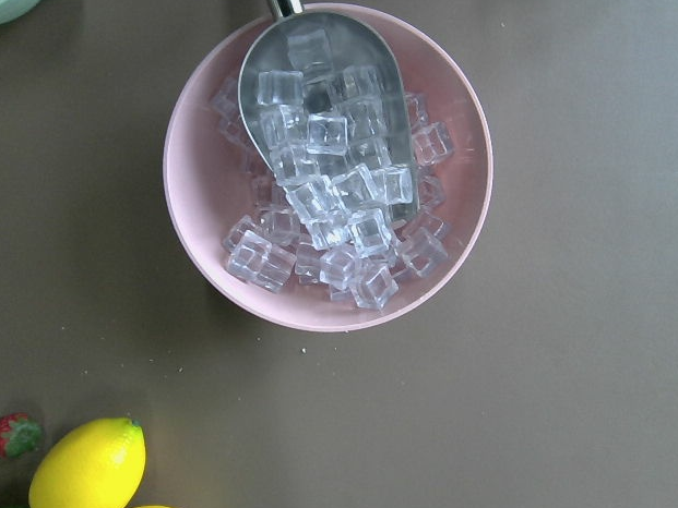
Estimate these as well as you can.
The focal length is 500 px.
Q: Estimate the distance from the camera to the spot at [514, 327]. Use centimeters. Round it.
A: The distance between the lens and the spot at [514, 327] is 41 centimeters.
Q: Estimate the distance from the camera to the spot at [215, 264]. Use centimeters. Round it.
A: The distance between the lens and the spot at [215, 264] is 32 centimeters.
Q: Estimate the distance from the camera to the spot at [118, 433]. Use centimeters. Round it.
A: The distance between the lens and the spot at [118, 433] is 37 centimeters.
